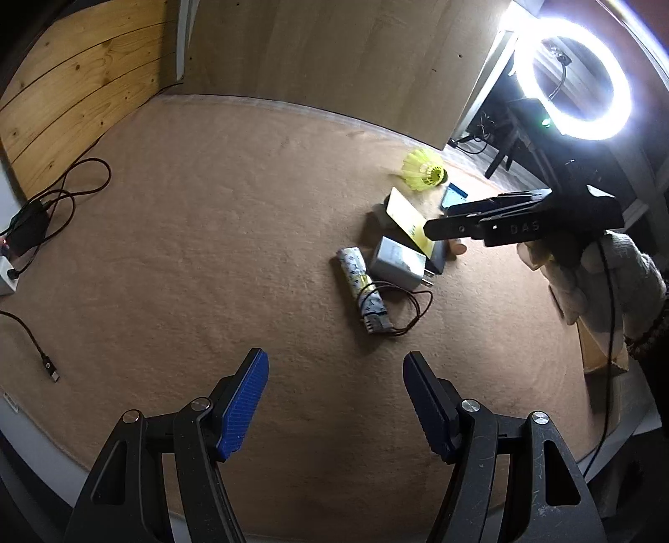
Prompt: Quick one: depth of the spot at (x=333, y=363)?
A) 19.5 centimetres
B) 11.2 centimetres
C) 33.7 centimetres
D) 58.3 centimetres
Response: A

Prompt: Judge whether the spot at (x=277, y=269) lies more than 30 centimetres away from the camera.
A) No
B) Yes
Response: A

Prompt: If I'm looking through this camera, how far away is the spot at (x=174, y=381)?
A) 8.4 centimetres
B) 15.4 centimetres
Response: B

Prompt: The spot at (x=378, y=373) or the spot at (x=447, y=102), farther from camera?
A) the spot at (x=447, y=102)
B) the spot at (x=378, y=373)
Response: A

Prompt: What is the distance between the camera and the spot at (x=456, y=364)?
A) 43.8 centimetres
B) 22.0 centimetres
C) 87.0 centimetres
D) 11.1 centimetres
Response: B

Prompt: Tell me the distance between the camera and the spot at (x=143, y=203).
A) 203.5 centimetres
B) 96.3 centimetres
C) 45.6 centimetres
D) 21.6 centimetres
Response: D

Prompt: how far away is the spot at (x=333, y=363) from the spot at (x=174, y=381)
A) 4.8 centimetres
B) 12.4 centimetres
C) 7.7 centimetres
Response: B

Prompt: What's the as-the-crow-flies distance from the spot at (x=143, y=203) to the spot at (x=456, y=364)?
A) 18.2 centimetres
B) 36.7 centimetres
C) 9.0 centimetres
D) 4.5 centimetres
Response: B

